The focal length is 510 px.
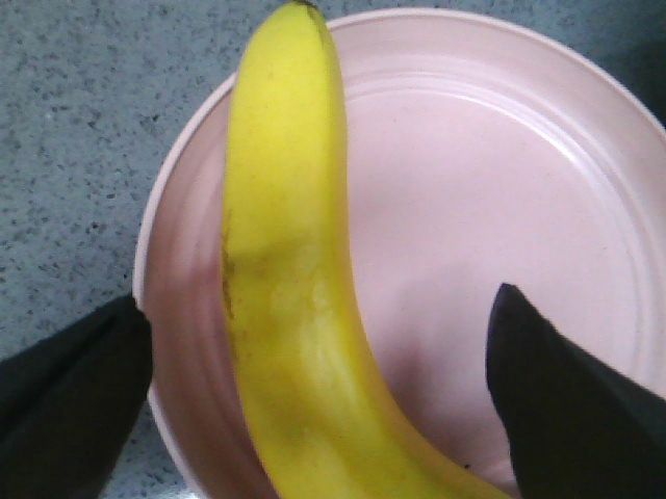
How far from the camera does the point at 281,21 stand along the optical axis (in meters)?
0.149

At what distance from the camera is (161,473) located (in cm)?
16.1

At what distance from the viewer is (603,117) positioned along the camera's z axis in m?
0.192

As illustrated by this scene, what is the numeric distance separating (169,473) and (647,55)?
25.1cm

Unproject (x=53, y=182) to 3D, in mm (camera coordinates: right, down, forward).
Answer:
(-100, -16, 184)

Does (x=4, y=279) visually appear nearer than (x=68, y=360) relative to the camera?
No

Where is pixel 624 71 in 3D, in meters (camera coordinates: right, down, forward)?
(0.126, -0.067, 0.222)

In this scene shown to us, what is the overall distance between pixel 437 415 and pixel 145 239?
0.365ft

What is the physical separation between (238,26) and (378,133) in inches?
2.93

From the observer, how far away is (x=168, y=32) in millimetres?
207

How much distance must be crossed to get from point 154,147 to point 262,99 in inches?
2.85

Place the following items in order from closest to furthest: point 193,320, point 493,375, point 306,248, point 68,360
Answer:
1. point 68,360
2. point 493,375
3. point 306,248
4. point 193,320

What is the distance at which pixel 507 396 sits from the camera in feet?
0.321

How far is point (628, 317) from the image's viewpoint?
7.32 inches

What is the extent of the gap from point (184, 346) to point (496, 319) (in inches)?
3.72

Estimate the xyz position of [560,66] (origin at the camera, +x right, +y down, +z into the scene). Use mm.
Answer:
(84, -60, 191)

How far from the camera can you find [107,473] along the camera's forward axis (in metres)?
0.088

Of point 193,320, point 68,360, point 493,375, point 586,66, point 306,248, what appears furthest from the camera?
point 586,66

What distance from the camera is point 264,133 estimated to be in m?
0.134

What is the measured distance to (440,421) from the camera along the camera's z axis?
0.173 metres

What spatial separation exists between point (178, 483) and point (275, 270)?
8.5 centimetres

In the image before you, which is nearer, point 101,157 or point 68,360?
point 68,360

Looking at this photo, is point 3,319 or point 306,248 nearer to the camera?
point 306,248
